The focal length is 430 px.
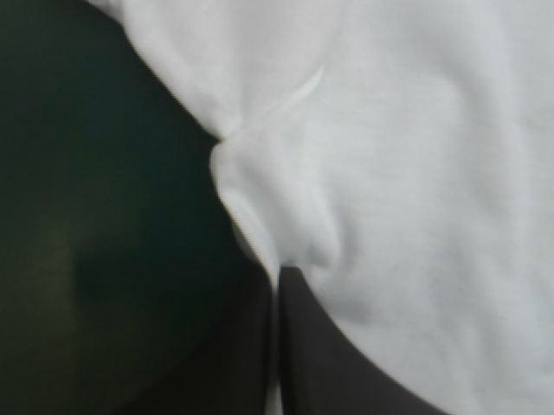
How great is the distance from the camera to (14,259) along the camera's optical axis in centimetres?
11.9

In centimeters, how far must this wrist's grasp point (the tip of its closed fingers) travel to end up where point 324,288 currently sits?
1.4

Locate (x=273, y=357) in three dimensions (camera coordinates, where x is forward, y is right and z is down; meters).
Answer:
(0.110, 0.000, 0.044)

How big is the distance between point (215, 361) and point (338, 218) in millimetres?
61

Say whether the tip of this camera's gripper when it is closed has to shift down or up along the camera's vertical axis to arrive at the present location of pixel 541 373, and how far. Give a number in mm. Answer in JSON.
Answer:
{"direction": "down", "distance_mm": 28}

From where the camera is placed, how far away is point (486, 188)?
13.0 centimetres

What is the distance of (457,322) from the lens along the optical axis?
13.2 centimetres

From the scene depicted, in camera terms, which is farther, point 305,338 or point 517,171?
point 517,171

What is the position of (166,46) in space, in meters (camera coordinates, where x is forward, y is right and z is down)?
(0.114, -0.028, -0.037)

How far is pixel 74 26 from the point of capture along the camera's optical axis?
11.4 cm

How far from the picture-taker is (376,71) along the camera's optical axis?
125 mm

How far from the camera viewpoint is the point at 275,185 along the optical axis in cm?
11.8

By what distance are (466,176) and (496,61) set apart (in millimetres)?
35

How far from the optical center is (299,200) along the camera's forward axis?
120 mm

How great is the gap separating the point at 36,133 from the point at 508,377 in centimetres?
15.7

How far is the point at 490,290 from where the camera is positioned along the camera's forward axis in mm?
131

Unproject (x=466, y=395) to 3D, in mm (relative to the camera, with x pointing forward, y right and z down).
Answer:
(135, 60, 66)

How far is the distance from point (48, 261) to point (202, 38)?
0.075 m

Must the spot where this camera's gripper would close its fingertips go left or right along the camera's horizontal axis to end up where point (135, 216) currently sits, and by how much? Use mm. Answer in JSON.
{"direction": "left", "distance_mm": 40}

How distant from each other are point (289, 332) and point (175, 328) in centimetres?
5.3

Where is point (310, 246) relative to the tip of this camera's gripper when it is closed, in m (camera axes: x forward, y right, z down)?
(0.002, 0.009, -0.014)

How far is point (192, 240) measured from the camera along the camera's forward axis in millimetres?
123

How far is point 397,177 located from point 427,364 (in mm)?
59

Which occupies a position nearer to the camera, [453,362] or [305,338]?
[305,338]
